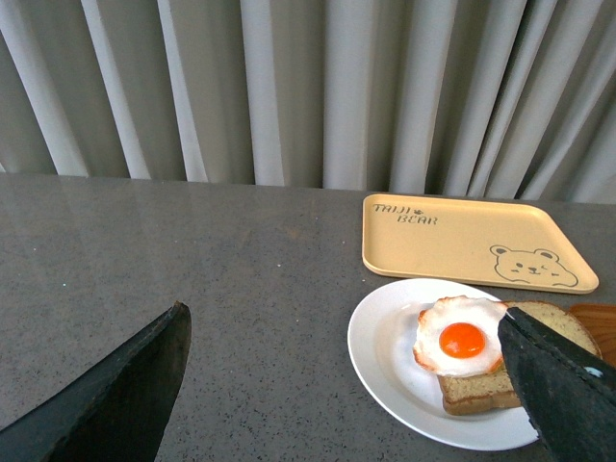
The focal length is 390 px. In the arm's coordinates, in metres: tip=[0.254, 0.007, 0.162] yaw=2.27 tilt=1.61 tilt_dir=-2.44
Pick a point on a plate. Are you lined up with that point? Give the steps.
Plate: pixel (383, 321)
Spot straight below the gripper: below the picture
Gap right in the picture ≈ 0.079 m
Gap up in the picture ≈ 0.240 m
Picture right, in the arm's axes = (cos(yaw), sin(yaw)) = (cos(2.27), sin(2.27)) = (-0.644, 0.765)
Picture up, in the arm's axes = (-sin(yaw), cos(yaw)) = (-0.765, -0.644)
Move = gap right * picture right + gap up * picture up = 0.079 * (-0.644, 0.765) + 0.240 * (-0.765, -0.644) = (-0.234, -0.094) m
Target = tip + move = (0.254, 0.007) + (-0.234, -0.094) = (0.020, -0.087) m
Length of the move = sqrt((-0.234)^2 + (-0.094)^2) = 0.252 m
Lined up (within 0.02 m)? 0.252 >= 0.02, so no
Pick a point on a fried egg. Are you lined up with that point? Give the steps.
Fried egg: pixel (456, 344)
Spot straight below the gripper: below the picture
Gap right in the picture ≈ 0.137 m
Gap up in the picture ≈ 0.191 m
Picture right, in the arm's axes = (cos(yaw), sin(yaw)) = (cos(2.27), sin(2.27)) = (-0.644, 0.765)
Picture up, in the arm's axes = (-sin(yaw), cos(yaw)) = (-0.765, -0.644)
Move = gap right * picture right + gap up * picture up = 0.137 * (-0.644, 0.765) + 0.191 * (-0.765, -0.644) = (-0.234, -0.018) m
Target = tip + move = (0.254, 0.007) + (-0.234, -0.018) = (0.020, -0.011) m
Length of the move = sqrt((-0.234)^2 + (-0.018)^2) = 0.235 m
Lined up (within 0.02 m)? 0.235 >= 0.02, so no
